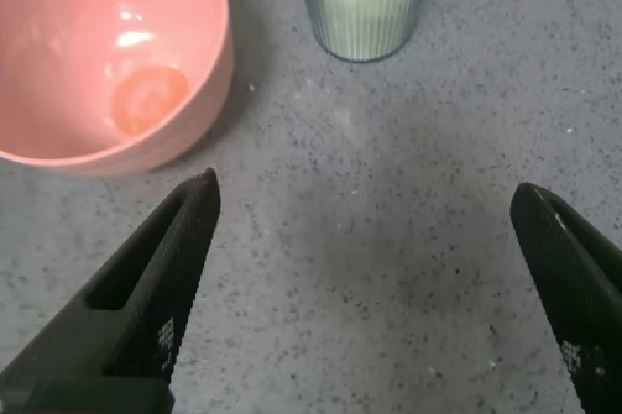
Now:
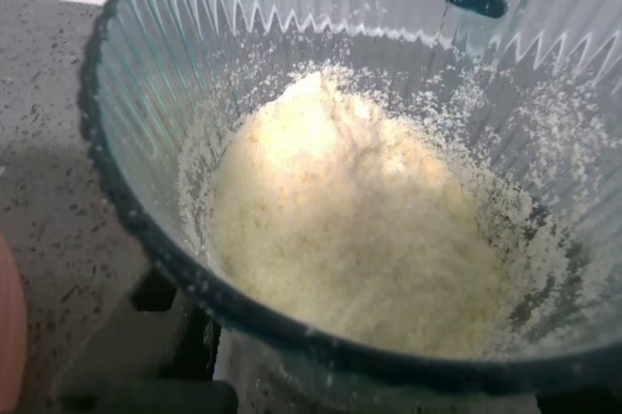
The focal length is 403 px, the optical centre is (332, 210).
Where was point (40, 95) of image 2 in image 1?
out of view
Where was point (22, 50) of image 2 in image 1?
out of view
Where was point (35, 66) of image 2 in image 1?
out of view
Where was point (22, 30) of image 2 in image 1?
out of view
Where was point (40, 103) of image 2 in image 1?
out of view
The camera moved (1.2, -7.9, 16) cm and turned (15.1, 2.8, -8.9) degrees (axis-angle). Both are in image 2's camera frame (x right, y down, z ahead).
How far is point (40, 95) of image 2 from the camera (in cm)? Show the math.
Same point in image 1: out of view, so can't triangulate
Depth by eye: about 18.3 cm
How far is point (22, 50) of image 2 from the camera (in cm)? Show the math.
Same point in image 1: out of view, so can't triangulate
Depth by eye: about 19.9 cm
